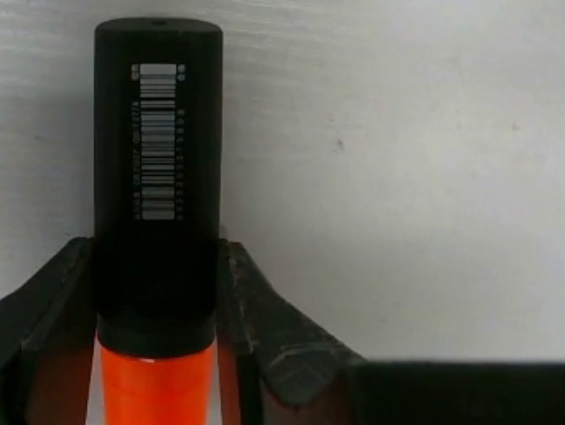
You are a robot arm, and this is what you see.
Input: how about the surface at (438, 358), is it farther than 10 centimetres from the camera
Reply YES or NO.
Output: YES.
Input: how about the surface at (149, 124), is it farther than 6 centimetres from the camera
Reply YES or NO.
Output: YES.
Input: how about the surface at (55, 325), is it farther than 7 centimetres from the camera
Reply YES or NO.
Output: YES.
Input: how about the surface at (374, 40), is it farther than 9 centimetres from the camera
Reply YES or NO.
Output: YES.
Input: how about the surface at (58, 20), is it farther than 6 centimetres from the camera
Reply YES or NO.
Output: YES.
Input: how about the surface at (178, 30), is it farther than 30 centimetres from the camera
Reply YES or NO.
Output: NO.
